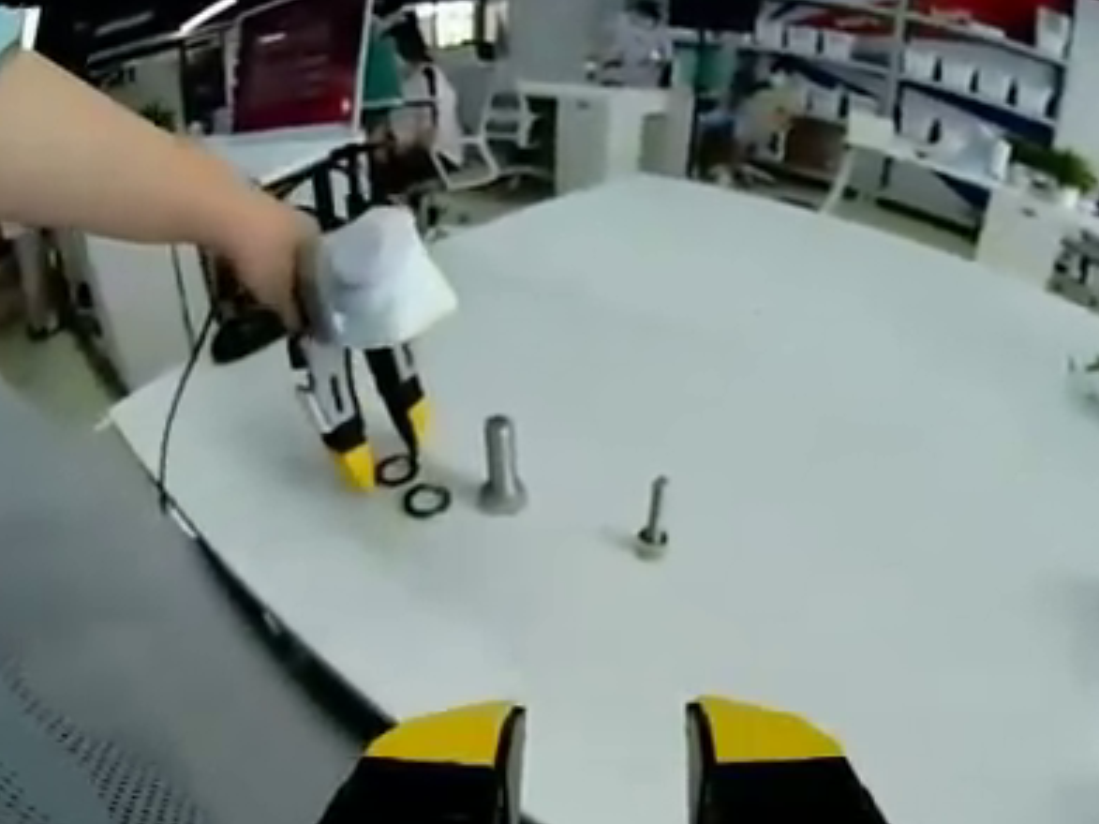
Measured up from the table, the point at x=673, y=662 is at 0 millimeters.
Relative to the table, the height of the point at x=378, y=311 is 160 millimeters.
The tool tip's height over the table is 166 millimeters.
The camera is 288 millimeters above the table.
